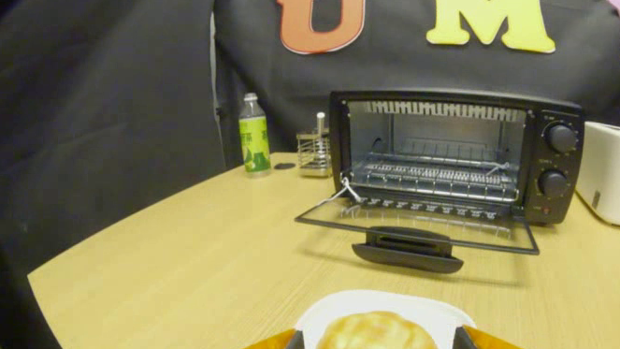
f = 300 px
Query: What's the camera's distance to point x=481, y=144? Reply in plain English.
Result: It's roughly 50.4 cm from the lens.
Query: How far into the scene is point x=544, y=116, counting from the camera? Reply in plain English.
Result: It's about 26.9 cm away.
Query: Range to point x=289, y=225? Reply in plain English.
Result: Roughly 42.1 cm.
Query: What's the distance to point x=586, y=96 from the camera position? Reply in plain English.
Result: I'd say 50.3 cm.
